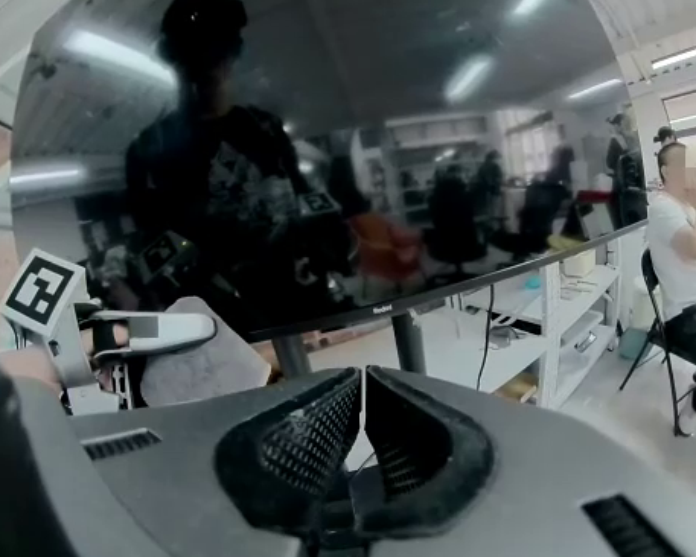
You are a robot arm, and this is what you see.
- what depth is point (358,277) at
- 23.3 cm
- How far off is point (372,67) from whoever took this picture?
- 17.8 cm
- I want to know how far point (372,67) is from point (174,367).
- 33.9 cm
